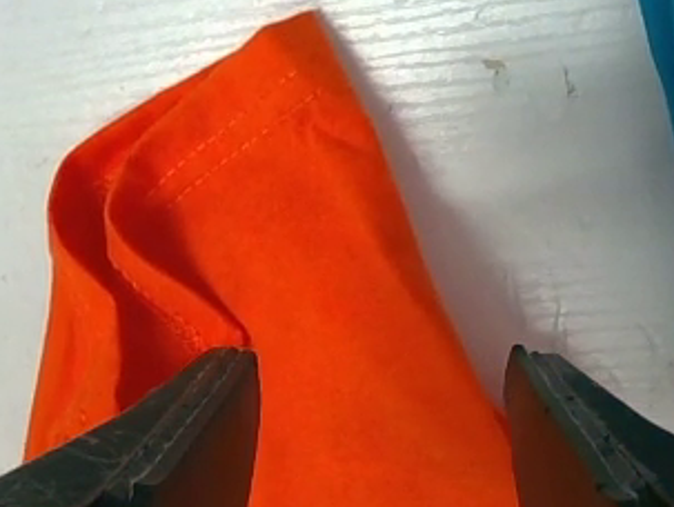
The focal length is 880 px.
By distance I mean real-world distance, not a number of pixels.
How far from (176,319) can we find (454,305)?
70mm

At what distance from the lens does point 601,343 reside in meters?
0.201

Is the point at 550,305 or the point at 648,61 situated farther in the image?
the point at 550,305

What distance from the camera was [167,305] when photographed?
221 millimetres

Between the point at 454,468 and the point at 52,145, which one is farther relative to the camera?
the point at 52,145

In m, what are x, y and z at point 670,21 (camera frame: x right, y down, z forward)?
(0.065, -0.045, 0.166)

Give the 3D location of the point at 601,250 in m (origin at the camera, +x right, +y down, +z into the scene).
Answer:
(0.060, -0.001, 0.195)

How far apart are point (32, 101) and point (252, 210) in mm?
67

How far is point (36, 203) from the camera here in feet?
0.770

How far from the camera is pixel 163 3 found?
0.208m

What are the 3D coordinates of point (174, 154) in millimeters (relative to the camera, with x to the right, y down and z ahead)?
(-39, -24, 212)

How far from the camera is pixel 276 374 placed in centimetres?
21.8

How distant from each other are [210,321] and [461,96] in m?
0.083

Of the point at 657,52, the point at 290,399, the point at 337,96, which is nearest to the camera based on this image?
the point at 657,52

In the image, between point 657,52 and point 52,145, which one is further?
point 52,145

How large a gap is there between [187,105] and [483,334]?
0.290 ft

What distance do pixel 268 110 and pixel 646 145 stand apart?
0.084 meters

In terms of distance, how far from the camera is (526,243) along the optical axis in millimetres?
199

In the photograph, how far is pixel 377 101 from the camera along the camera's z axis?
0.657ft

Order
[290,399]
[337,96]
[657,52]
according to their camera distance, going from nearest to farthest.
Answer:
1. [657,52]
2. [337,96]
3. [290,399]

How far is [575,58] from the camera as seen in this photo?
0.185m

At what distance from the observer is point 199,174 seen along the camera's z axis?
21.2cm
